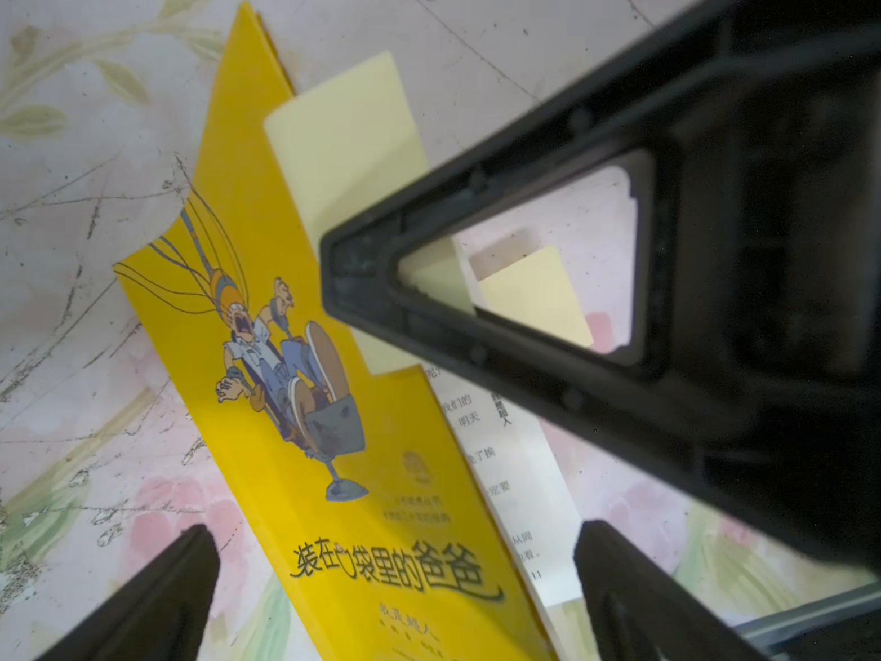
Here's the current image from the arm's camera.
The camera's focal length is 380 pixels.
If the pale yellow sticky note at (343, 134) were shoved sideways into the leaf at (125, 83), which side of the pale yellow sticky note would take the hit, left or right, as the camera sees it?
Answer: left
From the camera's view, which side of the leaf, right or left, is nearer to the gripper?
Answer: right
